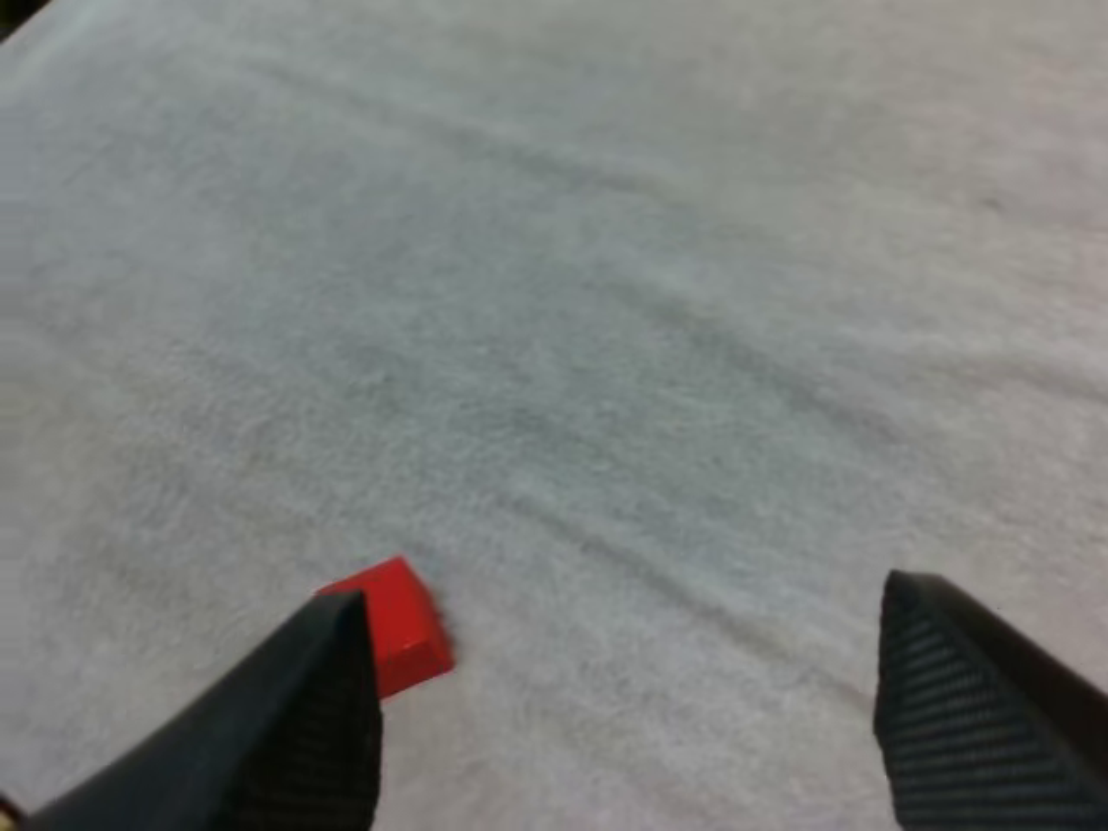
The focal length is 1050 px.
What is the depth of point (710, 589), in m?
0.435
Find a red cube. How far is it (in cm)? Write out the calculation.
Pixel: (388, 624)
Edge pixels: (364, 569), (421, 682)
Span in pixels = sqrt((421 - 364)**2 + (682 - 569)**2) = 127 px
Physical span ~ 5.1 cm
Depth = focal length * physical span / span in pixels = 1050 * 5.1 / 127 = 42.2 cm
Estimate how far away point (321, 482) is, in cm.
49.4
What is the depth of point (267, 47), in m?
0.675
